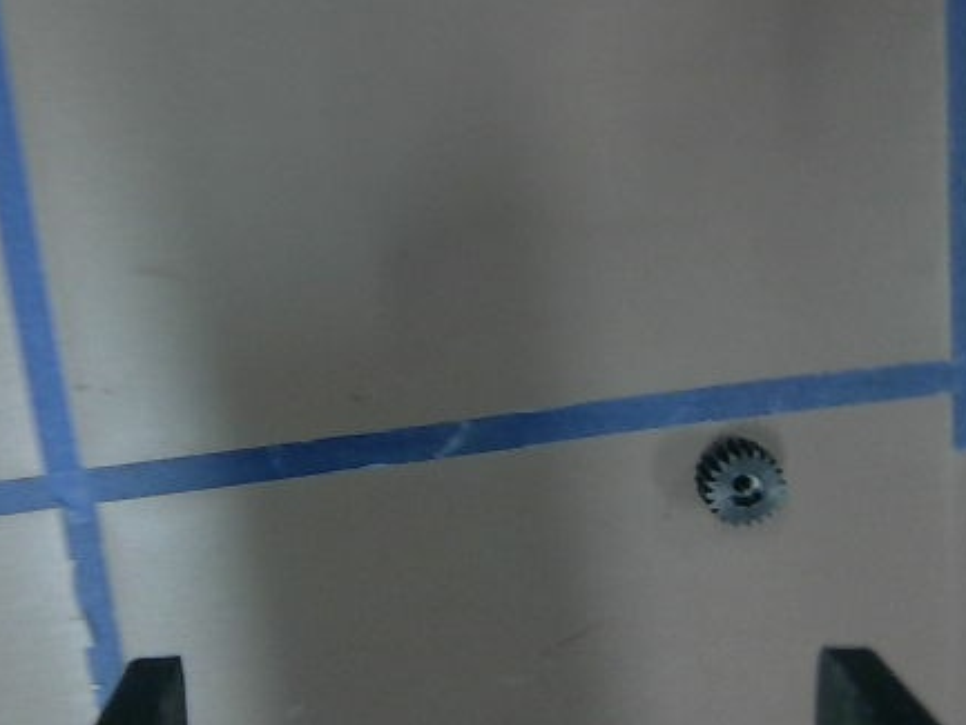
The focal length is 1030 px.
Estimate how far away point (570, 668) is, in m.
0.291
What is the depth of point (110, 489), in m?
0.278
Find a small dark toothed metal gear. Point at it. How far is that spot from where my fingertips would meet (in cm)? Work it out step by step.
Where the fingertips would meet: pixel (494, 674), depth ≈ 16.0 cm
Small dark toothed metal gear: pixel (737, 476), depth ≈ 28.0 cm
Forward = object depth - fingertip depth = 28.0 - 16.0 = 12.0 cm
Right of the fingertips ≈ 7.5 cm
Down from the fingertips ≈ -1.1 cm
Straight-line distance = √(forward² + right² + down²) = √(12.0² + 7.5² + (-1.1)²) = 14.2 cm
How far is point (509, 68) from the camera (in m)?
0.260
